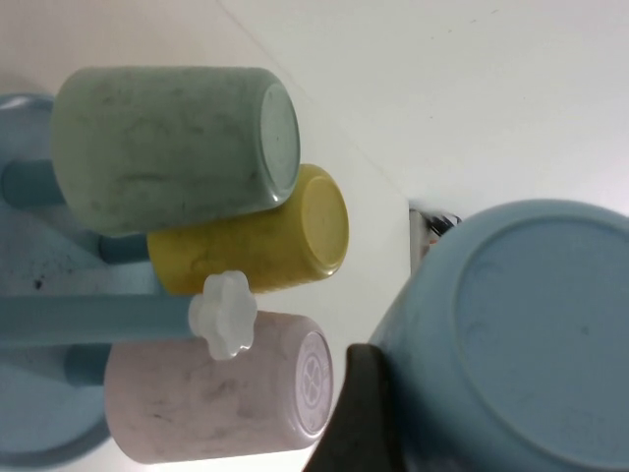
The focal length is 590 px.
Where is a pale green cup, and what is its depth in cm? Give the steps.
Position in the image: (168, 147)
Opposite edges: (52, 154), (299, 145)
Size in the image = sqrt((299 - 52)^2 + (154 - 145)^2) = 247 px
Real size: about 10.0 cm
Distance = focal length * real size / size in the image = 590 * 10.0 / 247 = 23.9 cm
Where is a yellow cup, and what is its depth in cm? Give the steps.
Position in the image: (250, 242)
Opposite edges: (166, 288), (345, 206)
Size in the image = sqrt((345 - 166)^2 + (288 - 206)^2) = 197 px
Real size: about 10.1 cm
Distance = focal length * real size / size in the image = 590 * 10.1 / 197 = 30.2 cm
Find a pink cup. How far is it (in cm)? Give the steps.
Position in the image: (217, 392)
Opposite edges: (105, 400), (332, 375)
Size in the image = sqrt((332 - 105)^2 + (400 - 375)^2) = 228 px
Real size: about 10.5 cm
Distance = focal length * real size / size in the image = 590 * 10.5 / 228 = 27.2 cm
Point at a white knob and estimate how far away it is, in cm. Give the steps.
Position in the image: (223, 316)
Opposite edges: (208, 277), (238, 351)
Size in the image = sqrt((238 - 208)^2 + (351 - 277)^2) = 80 px
Real size: about 3.0 cm
Distance = focal length * real size / size in the image = 590 * 3.0 / 80 = 22.1 cm
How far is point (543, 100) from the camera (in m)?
0.653
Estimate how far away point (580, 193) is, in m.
0.955
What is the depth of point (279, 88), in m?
0.244
